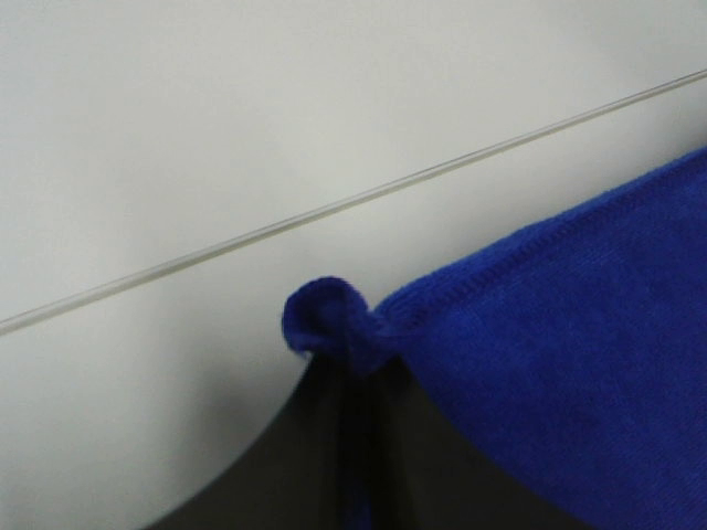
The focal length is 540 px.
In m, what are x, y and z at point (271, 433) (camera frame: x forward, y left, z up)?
(0.082, 0.012, -0.029)

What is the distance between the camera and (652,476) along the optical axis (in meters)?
0.144

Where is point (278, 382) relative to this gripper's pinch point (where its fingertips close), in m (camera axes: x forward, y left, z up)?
(0.050, 0.023, -0.013)

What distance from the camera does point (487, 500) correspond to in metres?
0.064

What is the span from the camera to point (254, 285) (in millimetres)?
187

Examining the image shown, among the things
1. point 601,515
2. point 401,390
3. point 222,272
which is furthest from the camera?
point 222,272

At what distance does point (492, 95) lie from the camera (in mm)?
246

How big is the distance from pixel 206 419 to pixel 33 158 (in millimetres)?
121

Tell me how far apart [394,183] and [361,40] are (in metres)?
0.084

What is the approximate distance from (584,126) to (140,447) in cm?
21.3

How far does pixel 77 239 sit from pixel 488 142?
0.535 ft

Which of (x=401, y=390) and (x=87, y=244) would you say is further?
(x=87, y=244)

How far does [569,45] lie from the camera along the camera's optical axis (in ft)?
0.881

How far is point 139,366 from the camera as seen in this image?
0.169 metres

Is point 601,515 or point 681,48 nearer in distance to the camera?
point 601,515

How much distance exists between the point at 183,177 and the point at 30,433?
9.8 cm

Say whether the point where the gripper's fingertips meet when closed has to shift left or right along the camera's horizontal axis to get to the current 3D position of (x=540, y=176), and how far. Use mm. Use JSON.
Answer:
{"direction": "right", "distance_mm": 78}

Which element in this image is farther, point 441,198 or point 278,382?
point 441,198

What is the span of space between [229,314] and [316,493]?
12.1cm

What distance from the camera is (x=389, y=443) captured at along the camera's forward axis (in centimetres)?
8.0

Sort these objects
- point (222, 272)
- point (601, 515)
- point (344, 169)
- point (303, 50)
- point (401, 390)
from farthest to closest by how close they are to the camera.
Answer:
point (303, 50) > point (344, 169) > point (222, 272) > point (601, 515) > point (401, 390)

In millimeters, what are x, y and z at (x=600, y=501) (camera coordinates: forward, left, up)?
(139, -63, -66)

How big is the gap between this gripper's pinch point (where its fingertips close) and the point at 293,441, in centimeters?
4.2

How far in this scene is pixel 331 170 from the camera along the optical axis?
216 millimetres

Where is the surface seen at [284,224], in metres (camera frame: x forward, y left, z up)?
(0.200, 0.025, 0.006)

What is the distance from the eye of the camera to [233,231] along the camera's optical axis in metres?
0.197

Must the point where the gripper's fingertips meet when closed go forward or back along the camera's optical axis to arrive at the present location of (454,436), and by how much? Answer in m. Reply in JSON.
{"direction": "back", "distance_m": 0.040}
